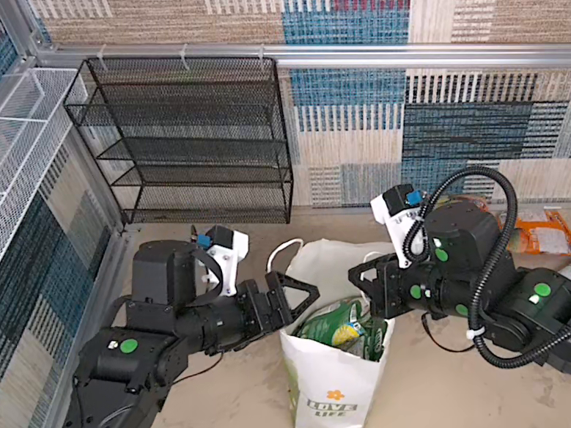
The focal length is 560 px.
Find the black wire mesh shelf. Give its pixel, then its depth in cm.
(184, 139), 112.9 cm
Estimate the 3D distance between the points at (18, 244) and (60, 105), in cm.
24.3
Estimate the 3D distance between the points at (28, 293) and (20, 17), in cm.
44.7
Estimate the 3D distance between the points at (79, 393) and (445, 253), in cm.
35.6
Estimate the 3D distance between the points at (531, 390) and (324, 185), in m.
0.606
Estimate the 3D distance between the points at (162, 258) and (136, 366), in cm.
10.7
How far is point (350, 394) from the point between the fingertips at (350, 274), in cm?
18.0
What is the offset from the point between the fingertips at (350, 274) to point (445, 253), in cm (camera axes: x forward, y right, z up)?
-17.2, 9.8, 2.3
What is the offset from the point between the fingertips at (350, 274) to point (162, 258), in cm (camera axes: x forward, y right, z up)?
-17.5, -17.9, 1.9
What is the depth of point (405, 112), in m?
1.105
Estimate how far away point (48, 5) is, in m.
0.905
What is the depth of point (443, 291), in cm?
59.4
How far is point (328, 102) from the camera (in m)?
1.079
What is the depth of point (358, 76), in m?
1.035
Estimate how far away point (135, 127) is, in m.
1.107
